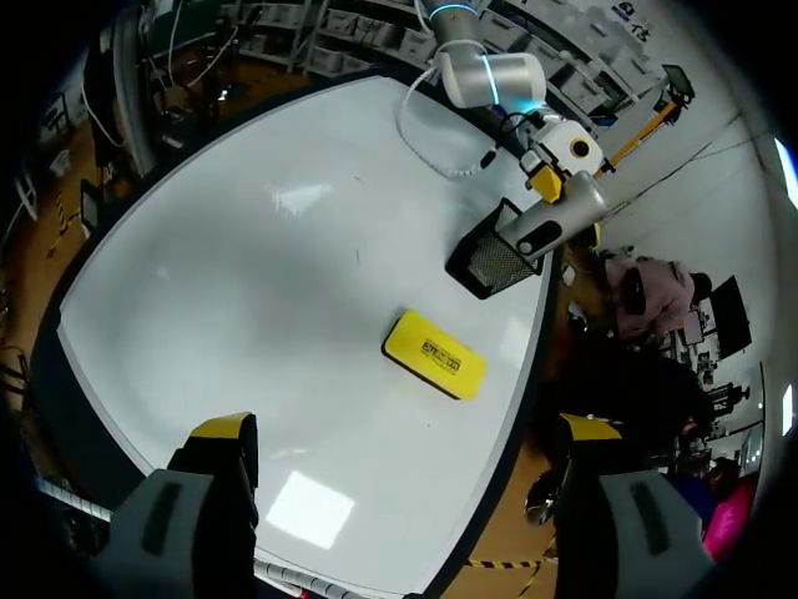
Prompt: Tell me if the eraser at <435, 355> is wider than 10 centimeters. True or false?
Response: false

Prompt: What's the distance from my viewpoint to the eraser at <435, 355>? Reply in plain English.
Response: The eraser at <435, 355> lies at roughly 26.4 centimeters from the camera.

